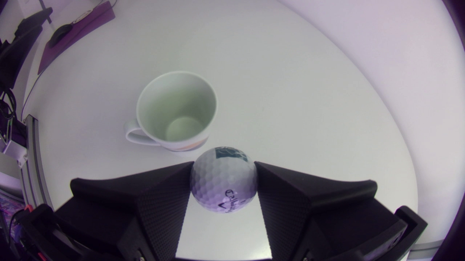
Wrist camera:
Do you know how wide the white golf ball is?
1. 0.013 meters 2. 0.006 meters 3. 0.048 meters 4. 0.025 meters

3

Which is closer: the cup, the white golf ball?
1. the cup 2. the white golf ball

2

